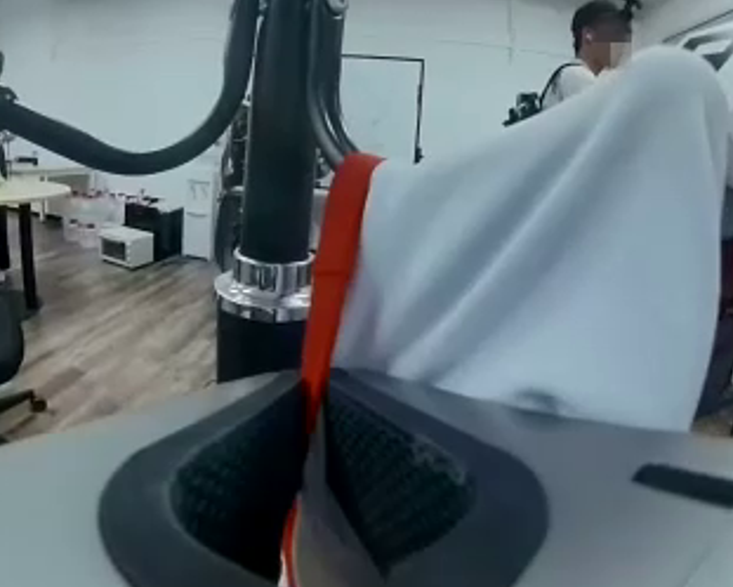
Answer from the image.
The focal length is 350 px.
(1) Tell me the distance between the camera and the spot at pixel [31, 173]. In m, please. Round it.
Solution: 2.3
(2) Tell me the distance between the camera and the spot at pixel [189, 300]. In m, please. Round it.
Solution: 2.2
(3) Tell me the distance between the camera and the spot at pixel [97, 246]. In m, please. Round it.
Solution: 2.7
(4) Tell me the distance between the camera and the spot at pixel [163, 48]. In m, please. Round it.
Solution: 2.6
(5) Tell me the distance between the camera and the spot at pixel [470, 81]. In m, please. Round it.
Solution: 2.7
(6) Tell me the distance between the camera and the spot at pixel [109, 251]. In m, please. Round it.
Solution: 2.5
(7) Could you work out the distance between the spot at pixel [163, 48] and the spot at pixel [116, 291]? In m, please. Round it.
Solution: 2.4
